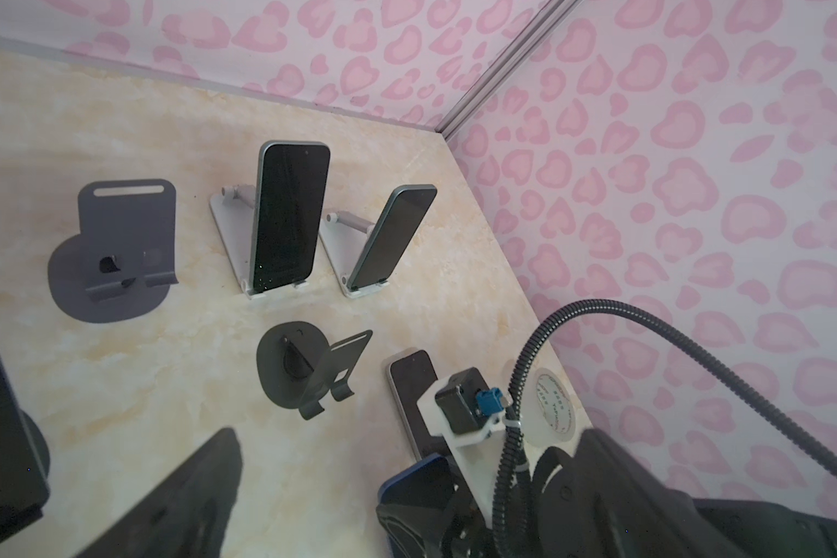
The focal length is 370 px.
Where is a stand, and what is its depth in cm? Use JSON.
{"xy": [109, 271], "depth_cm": 27.4}
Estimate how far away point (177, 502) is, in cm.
6.9
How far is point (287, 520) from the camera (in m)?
0.313
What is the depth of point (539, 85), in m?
0.732
